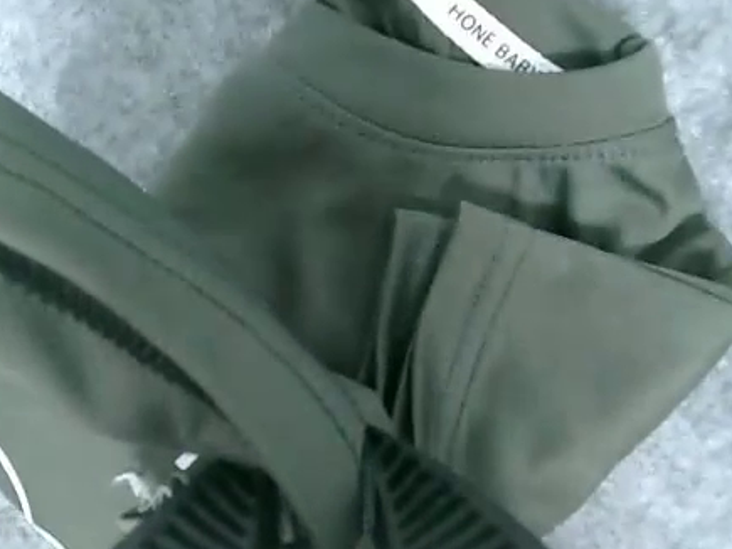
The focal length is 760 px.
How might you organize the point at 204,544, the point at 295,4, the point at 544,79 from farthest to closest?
the point at 295,4, the point at 544,79, the point at 204,544

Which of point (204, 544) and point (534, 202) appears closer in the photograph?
point (204, 544)

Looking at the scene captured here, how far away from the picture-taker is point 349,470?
0.119 meters

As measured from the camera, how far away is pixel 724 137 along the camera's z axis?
19.7cm

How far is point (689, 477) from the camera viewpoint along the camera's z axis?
0.208m

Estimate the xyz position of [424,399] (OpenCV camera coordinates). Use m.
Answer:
(0.015, 0.032, 0.190)

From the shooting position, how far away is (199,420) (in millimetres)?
115

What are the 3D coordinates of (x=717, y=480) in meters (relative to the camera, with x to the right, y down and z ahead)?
(0.097, 0.057, 0.208)

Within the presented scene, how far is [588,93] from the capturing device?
0.574ft

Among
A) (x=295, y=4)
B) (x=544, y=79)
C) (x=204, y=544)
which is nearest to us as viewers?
(x=204, y=544)

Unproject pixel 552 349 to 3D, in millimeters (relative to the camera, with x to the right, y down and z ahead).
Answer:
(45, 18, 182)

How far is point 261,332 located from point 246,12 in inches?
4.47

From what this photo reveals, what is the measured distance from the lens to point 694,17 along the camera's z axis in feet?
0.634

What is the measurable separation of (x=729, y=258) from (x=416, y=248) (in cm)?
7.3

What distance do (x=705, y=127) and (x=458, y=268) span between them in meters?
0.076

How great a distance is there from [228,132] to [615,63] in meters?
0.091

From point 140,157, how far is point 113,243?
0.104 m

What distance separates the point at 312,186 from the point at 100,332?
86 mm

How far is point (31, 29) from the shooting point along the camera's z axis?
0.664ft

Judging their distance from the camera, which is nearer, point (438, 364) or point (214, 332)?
point (214, 332)

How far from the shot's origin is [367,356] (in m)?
0.193

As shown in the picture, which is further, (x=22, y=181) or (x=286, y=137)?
(x=286, y=137)

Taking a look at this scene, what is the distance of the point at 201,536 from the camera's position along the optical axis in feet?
0.320
